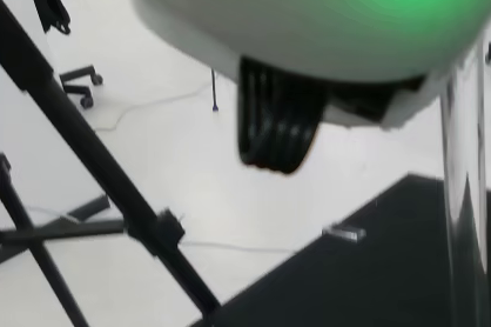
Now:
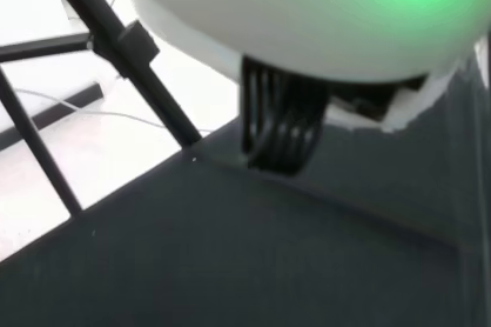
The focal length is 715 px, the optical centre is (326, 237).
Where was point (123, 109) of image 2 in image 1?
hidden
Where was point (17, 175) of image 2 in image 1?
[22, 286]
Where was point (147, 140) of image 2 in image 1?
hidden
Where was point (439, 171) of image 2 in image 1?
out of view
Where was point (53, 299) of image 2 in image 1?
out of view
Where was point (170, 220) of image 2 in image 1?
out of view
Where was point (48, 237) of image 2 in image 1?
out of view
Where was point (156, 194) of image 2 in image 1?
out of view
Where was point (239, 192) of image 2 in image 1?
out of view
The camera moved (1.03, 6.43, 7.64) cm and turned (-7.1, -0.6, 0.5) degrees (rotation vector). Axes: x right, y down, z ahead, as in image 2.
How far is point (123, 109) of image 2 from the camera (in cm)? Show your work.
Same point in image 1: hidden, so can't triangulate
Estimated depth ≈ 229.8 cm
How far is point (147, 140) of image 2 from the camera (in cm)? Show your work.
Same point in image 1: hidden, so can't triangulate
Estimated depth ≈ 212.2 cm
